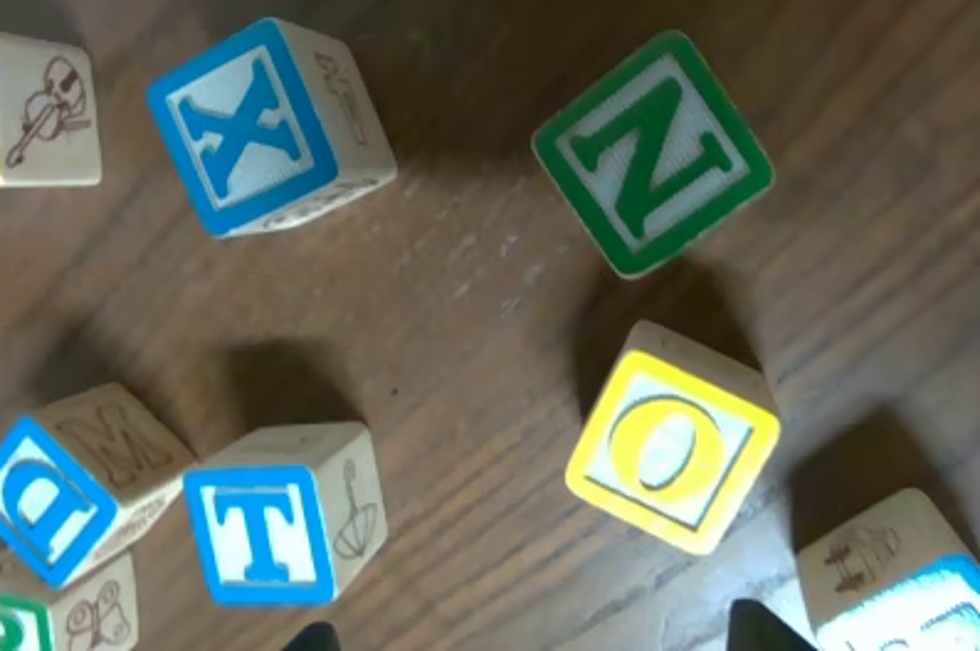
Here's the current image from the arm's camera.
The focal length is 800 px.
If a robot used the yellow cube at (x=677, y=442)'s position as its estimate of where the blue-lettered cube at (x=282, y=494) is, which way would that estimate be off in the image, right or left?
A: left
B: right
B
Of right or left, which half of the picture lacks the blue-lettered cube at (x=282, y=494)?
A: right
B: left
A
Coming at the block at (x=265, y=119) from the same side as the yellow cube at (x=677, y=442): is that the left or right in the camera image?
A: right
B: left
A
